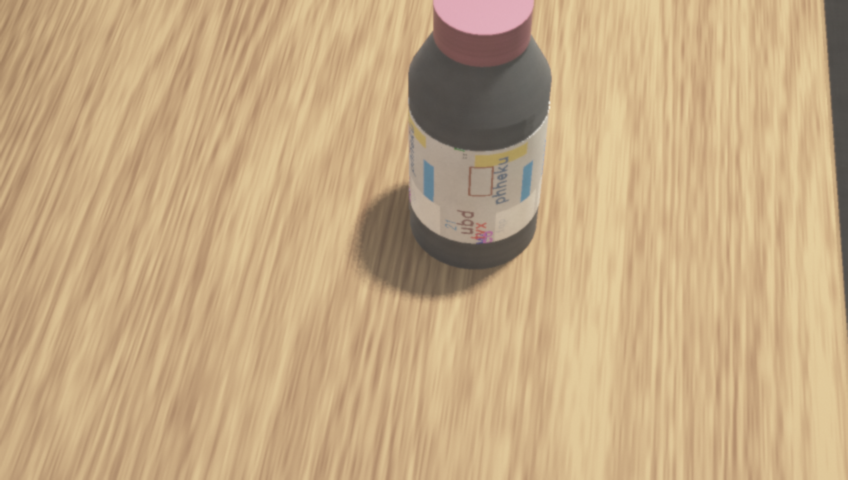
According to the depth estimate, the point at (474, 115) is 405 millimetres from the camera.
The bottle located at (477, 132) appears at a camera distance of 408 millimetres.
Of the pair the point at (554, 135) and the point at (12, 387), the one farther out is the point at (554, 135).
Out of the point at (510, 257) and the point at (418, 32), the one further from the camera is the point at (418, 32).
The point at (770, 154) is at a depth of 496 millimetres.
